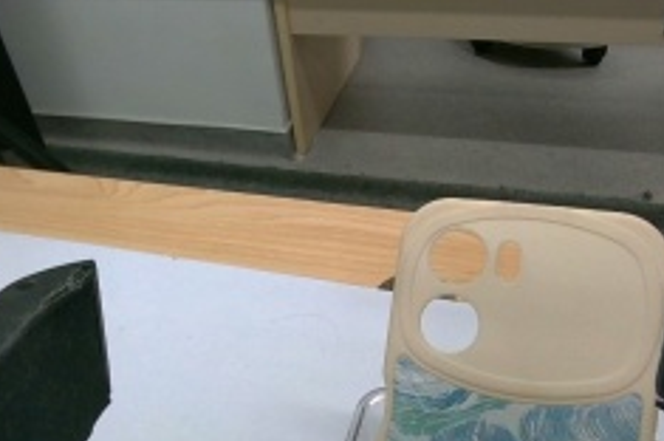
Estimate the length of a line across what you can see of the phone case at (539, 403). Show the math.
Real size ≈ 7.8 cm
Edges: (385, 386), (655, 417)
Apparent size = √((655 − 385)² + (417 − 386)²) = 272 px
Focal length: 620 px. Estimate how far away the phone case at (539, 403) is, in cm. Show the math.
Distance = focal length × real size / apparent size = 620 × 7.8 / 272 = 17.8 cm
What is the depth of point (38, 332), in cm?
6.9
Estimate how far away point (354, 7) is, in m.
1.343
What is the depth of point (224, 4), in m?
1.391
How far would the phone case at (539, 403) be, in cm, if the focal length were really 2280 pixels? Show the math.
Distance = focal length × real size / apparent size = 2280 × 7.8 / 272 = 65.4 cm
